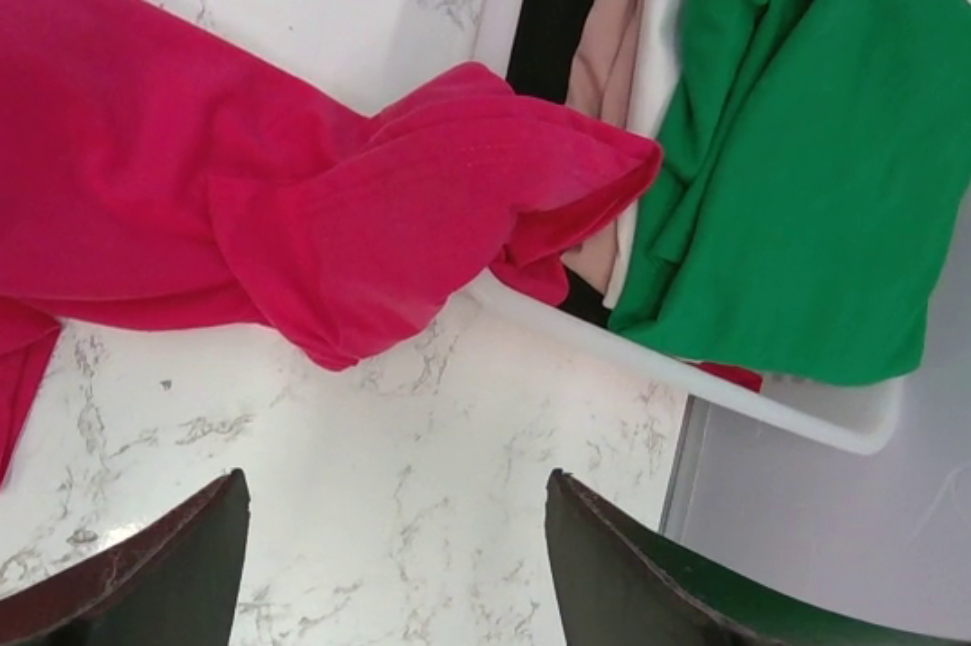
the cloth located at column 823, row 139 lateral position vs fingertips: right: 21.3 cm
